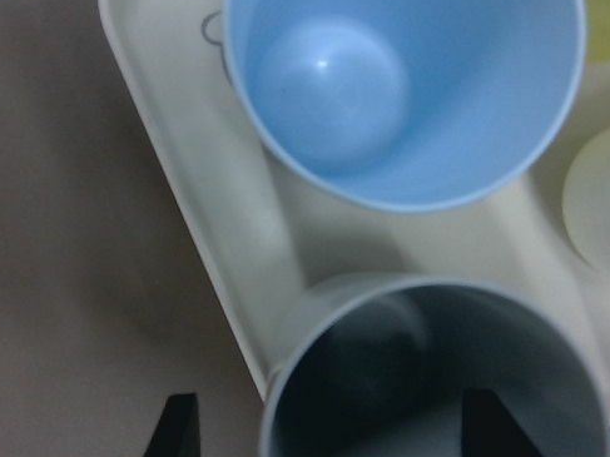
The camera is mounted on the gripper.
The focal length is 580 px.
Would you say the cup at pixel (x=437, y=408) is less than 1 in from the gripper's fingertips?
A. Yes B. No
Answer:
B.
